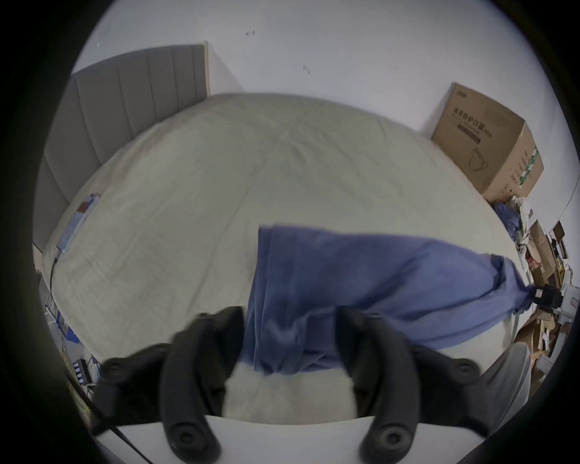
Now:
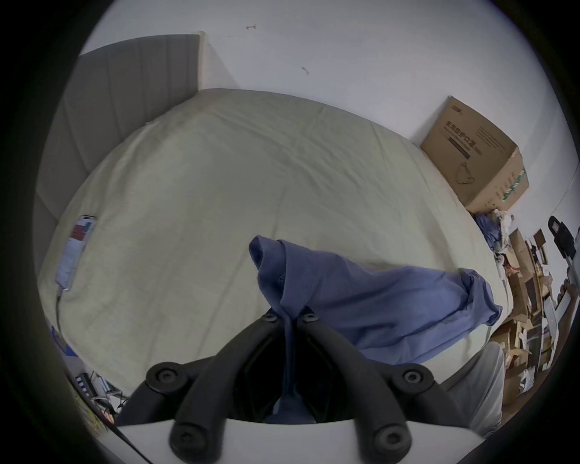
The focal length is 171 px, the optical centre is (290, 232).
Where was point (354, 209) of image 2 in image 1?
[346, 179]
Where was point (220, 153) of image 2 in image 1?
[214, 138]
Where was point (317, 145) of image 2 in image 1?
[312, 129]
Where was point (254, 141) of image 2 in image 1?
[248, 128]
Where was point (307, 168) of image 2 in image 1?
[297, 145]
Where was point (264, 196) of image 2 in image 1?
[247, 166]
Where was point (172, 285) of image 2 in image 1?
[143, 241]
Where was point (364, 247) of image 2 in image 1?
[355, 213]
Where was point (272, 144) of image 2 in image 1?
[266, 129]
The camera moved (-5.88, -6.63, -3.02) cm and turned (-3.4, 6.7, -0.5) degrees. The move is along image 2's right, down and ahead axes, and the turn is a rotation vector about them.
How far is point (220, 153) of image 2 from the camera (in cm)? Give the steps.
Match in image 1: (214, 138)
Lens distortion: too large to triangulate
Depth ~ 32.9 cm
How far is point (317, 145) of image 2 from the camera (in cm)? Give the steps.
Match in image 1: (312, 129)
Lens distortion: too large to triangulate
Depth ~ 42.8 cm
